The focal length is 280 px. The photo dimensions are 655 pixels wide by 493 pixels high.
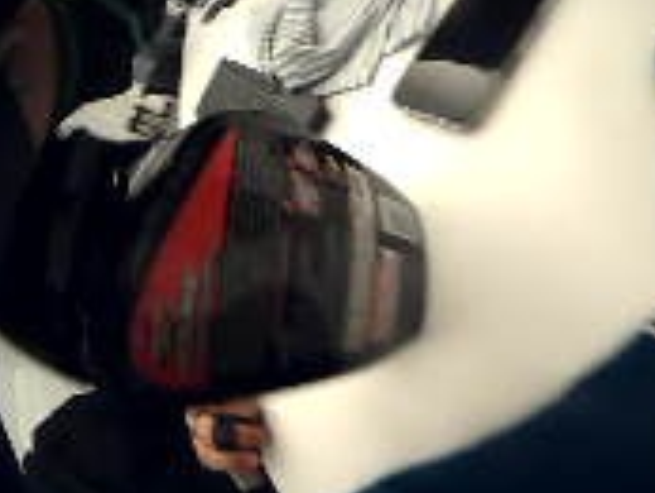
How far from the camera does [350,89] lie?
194 millimetres

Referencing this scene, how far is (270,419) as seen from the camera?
226 mm

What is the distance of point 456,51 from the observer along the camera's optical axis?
13.0 centimetres

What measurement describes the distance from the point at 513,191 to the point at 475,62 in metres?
0.07

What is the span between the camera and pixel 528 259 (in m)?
0.10

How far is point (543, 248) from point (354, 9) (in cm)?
23.1

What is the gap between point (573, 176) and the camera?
9.2cm

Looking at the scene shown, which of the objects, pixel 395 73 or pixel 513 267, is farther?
pixel 395 73

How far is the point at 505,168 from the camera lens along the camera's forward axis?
0.12m

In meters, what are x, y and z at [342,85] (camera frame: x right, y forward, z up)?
(0.005, 0.197, 0.119)

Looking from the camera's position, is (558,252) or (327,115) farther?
(327,115)

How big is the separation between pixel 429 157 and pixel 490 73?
0.06 m

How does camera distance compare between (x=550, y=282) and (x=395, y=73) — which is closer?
(x=550, y=282)

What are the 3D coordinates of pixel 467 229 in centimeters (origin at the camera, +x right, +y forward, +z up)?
(6.7, 12.6, 0.8)

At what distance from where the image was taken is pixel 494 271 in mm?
115

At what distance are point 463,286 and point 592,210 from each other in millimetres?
70

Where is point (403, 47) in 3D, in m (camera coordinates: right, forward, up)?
(0.043, 0.167, 0.137)

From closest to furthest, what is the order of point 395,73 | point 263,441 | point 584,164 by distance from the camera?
point 584,164 < point 395,73 < point 263,441

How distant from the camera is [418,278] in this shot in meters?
0.14

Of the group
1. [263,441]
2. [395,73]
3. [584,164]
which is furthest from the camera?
[263,441]

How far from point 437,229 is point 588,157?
0.271 ft

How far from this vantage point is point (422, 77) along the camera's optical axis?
0.14m
